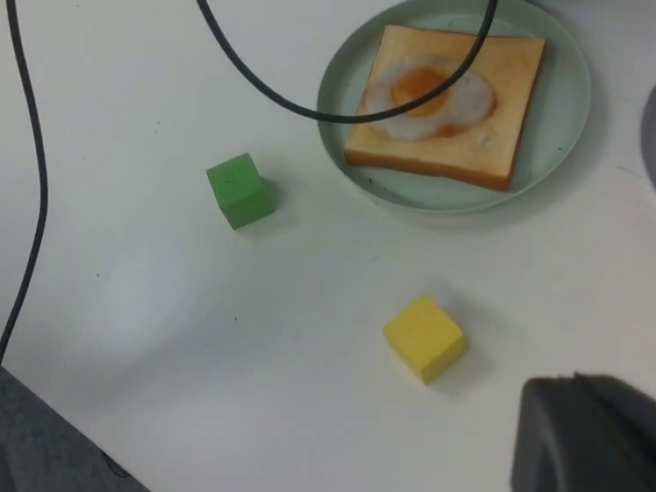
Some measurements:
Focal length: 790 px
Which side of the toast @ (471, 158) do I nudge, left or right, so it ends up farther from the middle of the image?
Left.

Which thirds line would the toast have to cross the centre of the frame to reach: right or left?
Left.

